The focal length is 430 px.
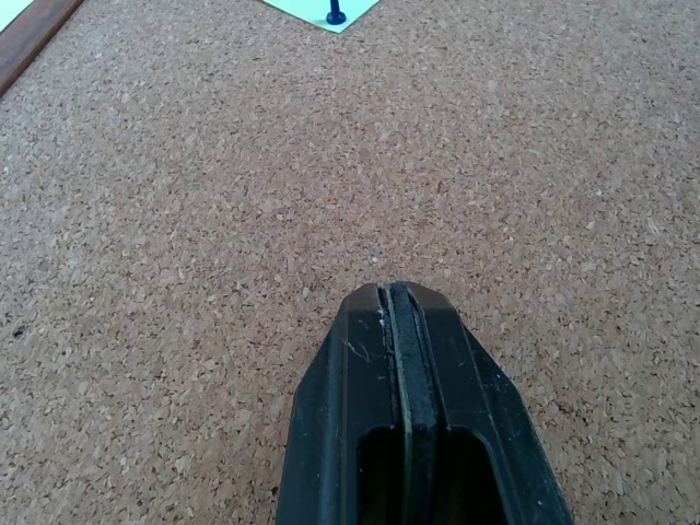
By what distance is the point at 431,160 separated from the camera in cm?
13.2

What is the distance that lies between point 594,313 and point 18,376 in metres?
0.14

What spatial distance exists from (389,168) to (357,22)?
7.6 centimetres

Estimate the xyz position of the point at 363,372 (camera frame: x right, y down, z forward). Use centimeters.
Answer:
(0.2, 1.6, 6.6)

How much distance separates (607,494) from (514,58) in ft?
0.46

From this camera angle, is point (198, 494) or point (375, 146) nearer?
point (198, 494)

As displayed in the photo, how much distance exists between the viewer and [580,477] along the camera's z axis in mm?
88

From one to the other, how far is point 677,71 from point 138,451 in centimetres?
20.0

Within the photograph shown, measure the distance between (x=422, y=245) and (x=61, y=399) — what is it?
0.10m

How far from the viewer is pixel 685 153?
0.13m

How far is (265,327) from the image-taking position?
0.11m

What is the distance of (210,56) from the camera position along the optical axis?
160 mm

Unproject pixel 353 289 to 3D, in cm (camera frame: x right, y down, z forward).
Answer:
(0.1, 0.6, 11.1)

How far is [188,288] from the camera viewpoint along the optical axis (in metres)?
0.11

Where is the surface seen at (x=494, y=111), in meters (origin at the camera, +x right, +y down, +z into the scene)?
(0.048, -0.051, 0.141)

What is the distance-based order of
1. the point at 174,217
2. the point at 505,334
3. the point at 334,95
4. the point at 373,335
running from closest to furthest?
1. the point at 373,335
2. the point at 505,334
3. the point at 174,217
4. the point at 334,95

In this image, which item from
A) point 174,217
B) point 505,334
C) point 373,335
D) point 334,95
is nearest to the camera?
point 373,335

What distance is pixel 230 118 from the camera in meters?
0.14

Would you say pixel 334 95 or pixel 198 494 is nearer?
pixel 198 494

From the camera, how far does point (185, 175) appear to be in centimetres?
13.2

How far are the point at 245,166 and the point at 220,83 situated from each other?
0.04 m

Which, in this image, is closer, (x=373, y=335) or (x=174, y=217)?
(x=373, y=335)

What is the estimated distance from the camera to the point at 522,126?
0.14m
